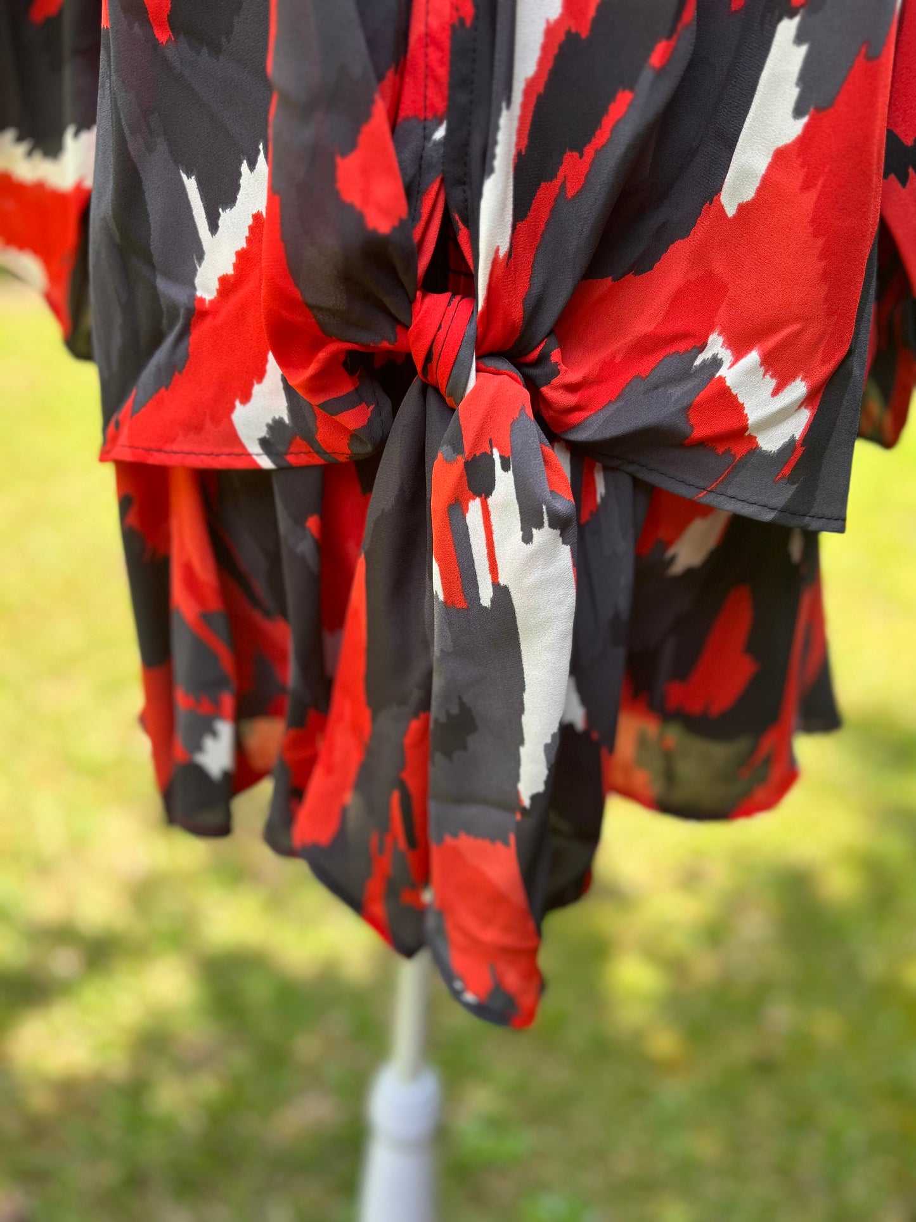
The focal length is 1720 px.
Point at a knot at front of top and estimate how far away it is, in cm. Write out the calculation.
Position in the image: (445, 342)
Edges: (438, 293), (453, 407)
Size in pixels = √((453 − 438)² + (407 − 293)²) = 115 px
Actual size ≈ 6.2 cm
Distance from the camera = focal length × actual size / size in pixels = 1720 × 6.2 / 115 = 92.7 cm
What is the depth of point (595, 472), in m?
0.99
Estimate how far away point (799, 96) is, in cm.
88.5
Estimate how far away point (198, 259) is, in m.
0.98
